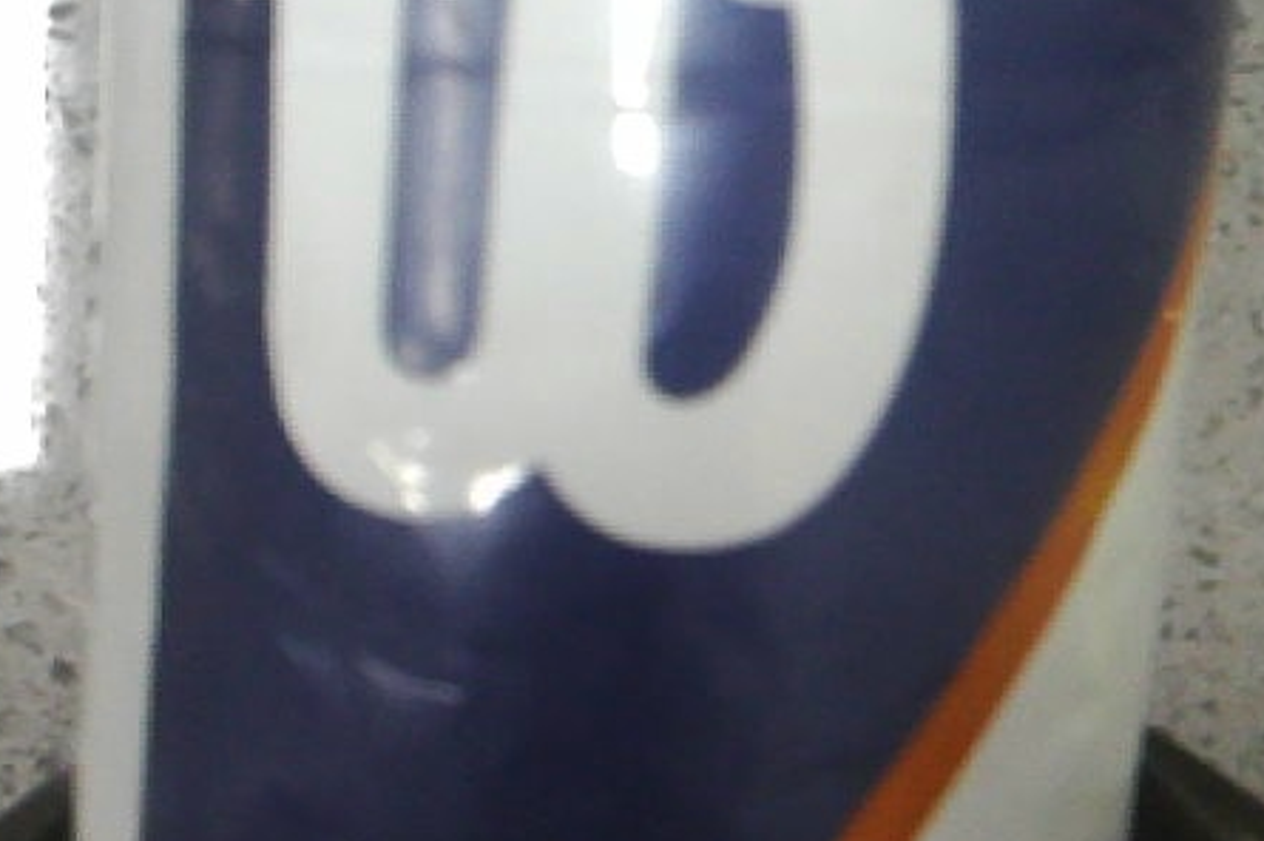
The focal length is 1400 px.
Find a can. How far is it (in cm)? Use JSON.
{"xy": [654, 223], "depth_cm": 6.6}
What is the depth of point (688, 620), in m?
0.068
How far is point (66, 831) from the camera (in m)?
0.098
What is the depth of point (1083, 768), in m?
0.081
